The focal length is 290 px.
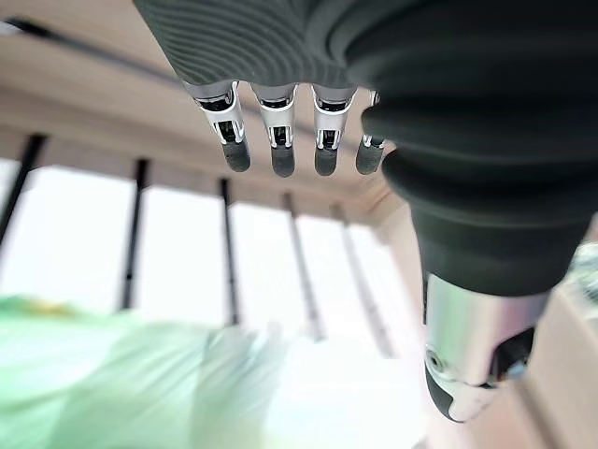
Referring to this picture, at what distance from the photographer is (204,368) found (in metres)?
0.211

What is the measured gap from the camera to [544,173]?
51 mm

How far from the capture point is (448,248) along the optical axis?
0.065 meters

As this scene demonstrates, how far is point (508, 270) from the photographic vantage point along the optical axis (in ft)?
0.203

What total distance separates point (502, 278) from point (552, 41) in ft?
0.141

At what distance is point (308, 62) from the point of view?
0.073 meters

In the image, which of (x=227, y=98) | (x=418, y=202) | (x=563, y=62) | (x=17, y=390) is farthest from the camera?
(x=17, y=390)

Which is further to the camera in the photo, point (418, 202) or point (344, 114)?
point (344, 114)

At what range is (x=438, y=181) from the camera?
0.059 m

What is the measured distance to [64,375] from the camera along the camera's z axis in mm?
173

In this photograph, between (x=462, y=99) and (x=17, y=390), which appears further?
(x=17, y=390)

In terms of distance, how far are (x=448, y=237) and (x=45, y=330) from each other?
0.231 metres

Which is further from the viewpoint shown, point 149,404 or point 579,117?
point 149,404

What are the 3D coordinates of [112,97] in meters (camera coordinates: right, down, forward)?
(-0.159, -0.119, 0.242)

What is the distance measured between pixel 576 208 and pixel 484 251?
16 millimetres

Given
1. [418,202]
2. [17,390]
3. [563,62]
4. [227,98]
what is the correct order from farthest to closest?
[17,390] > [227,98] > [418,202] > [563,62]

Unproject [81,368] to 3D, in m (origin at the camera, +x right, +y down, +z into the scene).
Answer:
(-0.136, 0.077, 0.179)

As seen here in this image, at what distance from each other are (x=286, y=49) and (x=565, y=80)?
0.179 ft

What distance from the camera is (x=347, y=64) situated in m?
0.062

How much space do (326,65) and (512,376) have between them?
91 mm

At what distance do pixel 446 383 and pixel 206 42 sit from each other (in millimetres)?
108

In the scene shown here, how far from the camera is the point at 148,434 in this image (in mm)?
177

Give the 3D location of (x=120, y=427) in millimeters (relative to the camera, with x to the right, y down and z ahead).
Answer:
(-109, 109, 173)
